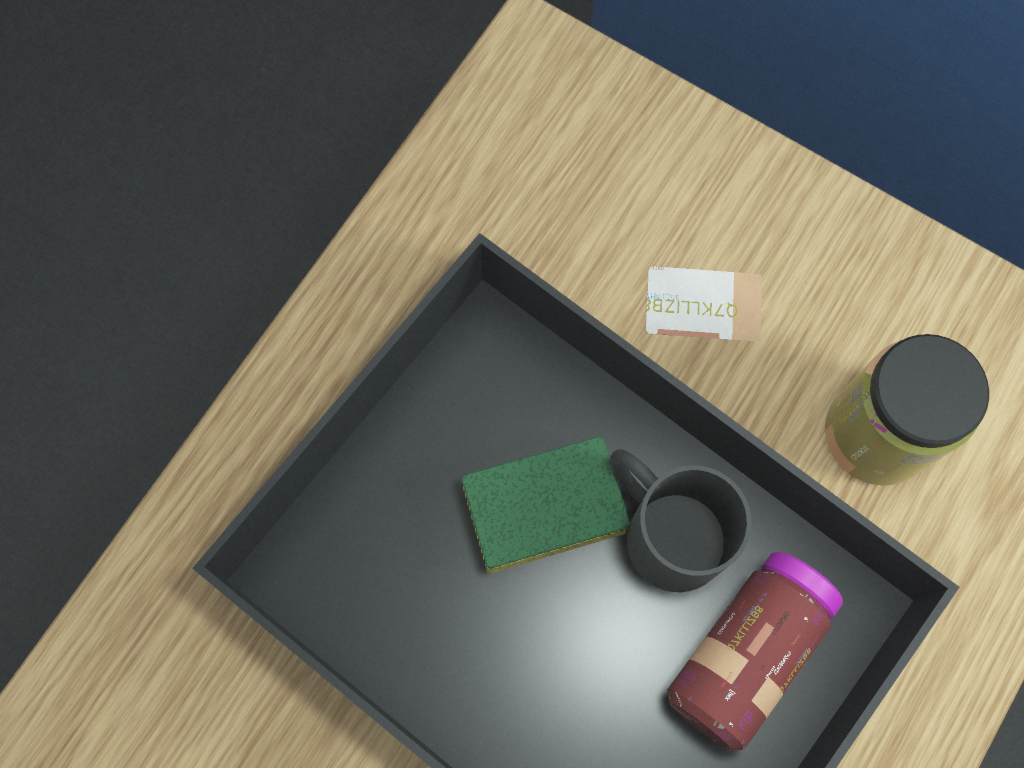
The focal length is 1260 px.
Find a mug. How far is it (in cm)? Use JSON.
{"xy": [682, 523], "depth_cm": 89.6}
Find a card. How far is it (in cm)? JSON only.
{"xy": [704, 304], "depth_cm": 94.9}
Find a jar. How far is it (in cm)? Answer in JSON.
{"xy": [755, 651], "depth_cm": 81.6}
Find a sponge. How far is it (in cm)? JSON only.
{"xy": [545, 504], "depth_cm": 87.2}
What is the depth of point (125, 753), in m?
0.86
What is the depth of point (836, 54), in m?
1.15
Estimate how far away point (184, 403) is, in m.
1.62
